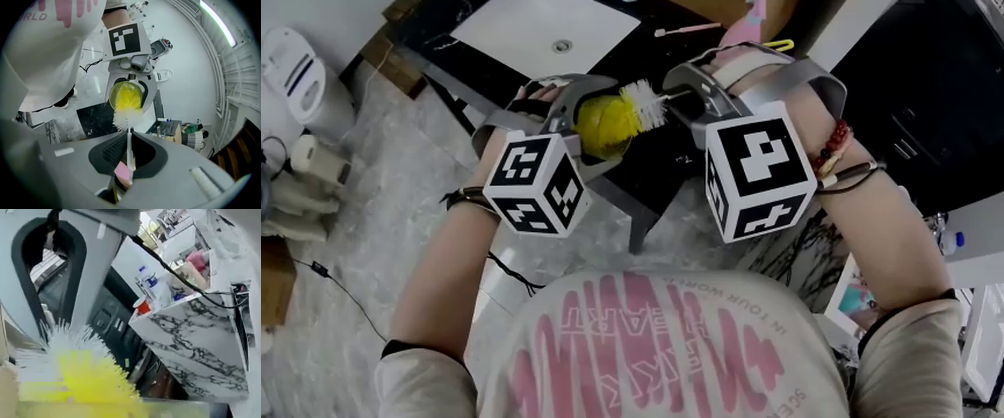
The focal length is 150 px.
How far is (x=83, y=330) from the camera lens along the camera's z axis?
10.8 cm

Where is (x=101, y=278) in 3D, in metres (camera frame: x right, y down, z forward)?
(-0.021, -0.027, 0.119)

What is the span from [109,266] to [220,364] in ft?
2.677

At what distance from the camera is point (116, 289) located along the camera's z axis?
4.482ft

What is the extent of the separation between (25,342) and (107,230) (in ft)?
2.535

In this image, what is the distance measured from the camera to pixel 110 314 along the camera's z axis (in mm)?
1235

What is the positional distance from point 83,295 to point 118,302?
1229 mm

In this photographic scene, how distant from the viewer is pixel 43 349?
0.301 feet

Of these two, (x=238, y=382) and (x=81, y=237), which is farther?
(x=238, y=382)

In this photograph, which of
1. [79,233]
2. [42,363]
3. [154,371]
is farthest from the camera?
[154,371]

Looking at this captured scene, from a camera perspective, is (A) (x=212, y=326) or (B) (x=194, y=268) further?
(B) (x=194, y=268)

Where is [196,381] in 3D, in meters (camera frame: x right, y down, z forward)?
(0.433, 0.401, 0.879)

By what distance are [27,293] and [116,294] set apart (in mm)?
1296

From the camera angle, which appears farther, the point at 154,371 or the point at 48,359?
the point at 154,371

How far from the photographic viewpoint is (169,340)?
2.544 ft

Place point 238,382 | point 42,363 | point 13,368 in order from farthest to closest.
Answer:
point 238,382
point 13,368
point 42,363

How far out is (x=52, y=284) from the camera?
922 mm

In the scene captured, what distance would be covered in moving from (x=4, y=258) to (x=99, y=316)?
1.094m

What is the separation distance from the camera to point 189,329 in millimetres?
686

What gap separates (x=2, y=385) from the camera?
11.87 inches

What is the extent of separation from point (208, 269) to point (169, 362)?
1.893 feet

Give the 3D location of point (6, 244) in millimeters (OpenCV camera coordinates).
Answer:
(-77, -52, 83)

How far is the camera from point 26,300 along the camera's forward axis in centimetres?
8.9
